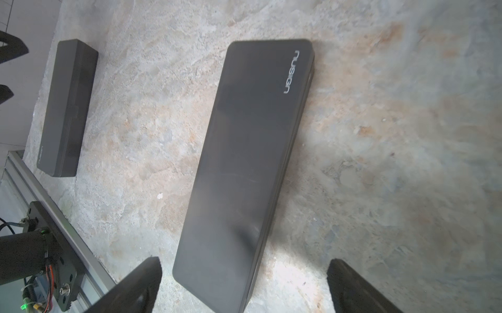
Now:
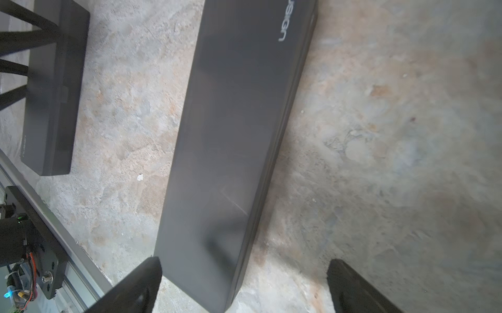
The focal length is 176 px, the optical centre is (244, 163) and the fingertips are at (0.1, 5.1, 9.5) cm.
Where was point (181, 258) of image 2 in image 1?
[198, 269]
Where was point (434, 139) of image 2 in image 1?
[410, 170]
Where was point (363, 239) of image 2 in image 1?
[357, 254]
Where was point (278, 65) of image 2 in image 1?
[284, 110]
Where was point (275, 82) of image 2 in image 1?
[281, 124]
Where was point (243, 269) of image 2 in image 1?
[254, 280]
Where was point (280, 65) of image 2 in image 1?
[285, 111]
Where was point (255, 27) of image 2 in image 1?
[265, 81]
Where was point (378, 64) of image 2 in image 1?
[363, 109]
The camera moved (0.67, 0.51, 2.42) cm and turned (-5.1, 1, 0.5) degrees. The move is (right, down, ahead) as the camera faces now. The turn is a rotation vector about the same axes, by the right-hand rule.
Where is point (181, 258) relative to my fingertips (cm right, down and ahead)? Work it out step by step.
Same point in image 1: (198, 269)
Lens distortion: small
With the camera's turn undone = (198, 269) rotated by (5.1, -1, -0.5) degrees = (198, 249)
Disparity in x = 198 - 181 = 17 px
Pixels from centre = 198 - 244 = -46 px
Depth = (focal length · move right - pixels from centre · move ahead) / disparity = (176 · 0.67 - (-46) · 2.42) / 17 = (117.92 - (-111.32)) / 17 = 229.24 / 17 = 13.5 cm
Right of the camera ≈ -4.9 cm
Down from the camera ≈ 6.8 cm
Offset = (right, down, depth) - fingertips = (-4.9, 6.8, 13.5) - (0.1, 5.1, 9.5) = (-5.0, 1.7, 4.0) cm
Between the fingers? no
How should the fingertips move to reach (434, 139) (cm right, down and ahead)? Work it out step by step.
Same point in image 1: (410, 170)
Lens distortion: small
With the camera's turn undone = (410, 170) rotated by (5.1, -1, -0.5) degrees = (404, 153)
Disparity in x = 404 - 434 = -30 px
Pixels from centre = 404 - 244 = 160 px
Depth = (focal length · move right - pixels from centre · move ahead) / disparity = (176 · 0.67 - 160 · 2.42) / (-30) = (117.92 - 387.2) / (-30) = -269.28 / (-30) = 9.0 cm
Right of the camera = (x - centre x) · depth / focal length = (434 - 244) · 9.0 / 176 = 9.7 cm
Down from the camera = (y - centre y) · depth / focal length = (139 - 163) · 9.0 / 176 = -1.2 cm
Offset = (right, down, depth) - fingertips = (9.7, -1.2, 9.0) - (0.1, 5.1, 9.5) = (9.6, -6.3, -0.5) cm
Between the fingers? no
